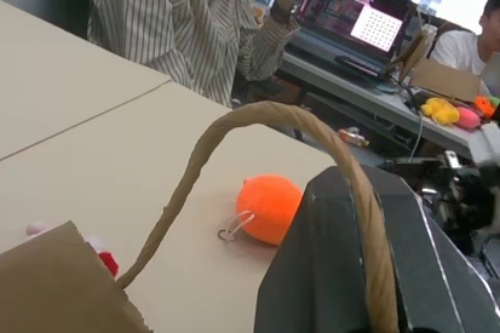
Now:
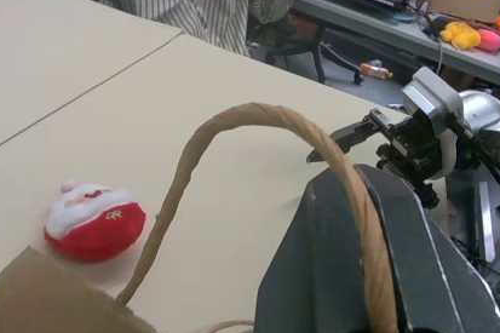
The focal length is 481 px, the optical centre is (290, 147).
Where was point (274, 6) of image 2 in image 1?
[265, 66]
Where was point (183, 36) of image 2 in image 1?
[171, 84]
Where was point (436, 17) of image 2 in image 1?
[418, 91]
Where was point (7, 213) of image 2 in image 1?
out of view
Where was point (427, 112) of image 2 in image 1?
moved
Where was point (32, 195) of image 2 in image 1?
out of view
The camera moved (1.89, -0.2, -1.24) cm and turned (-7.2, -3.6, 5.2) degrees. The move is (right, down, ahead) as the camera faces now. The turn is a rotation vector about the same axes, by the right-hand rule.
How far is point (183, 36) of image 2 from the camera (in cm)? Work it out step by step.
Match in image 1: (171, 84)
Lens distortion: small
Without the rotation = (171, 84) rotated by (7.2, 3.6, -5.2) degrees = (192, 32)
Parallax in x = 192 - 183 = 9 px, too small to triangulate
Estimated depth ~ 73.4 cm
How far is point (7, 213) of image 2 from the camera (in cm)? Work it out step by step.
Match in image 1: out of view, so can't triangulate
Estimated depth ~ 34.6 cm
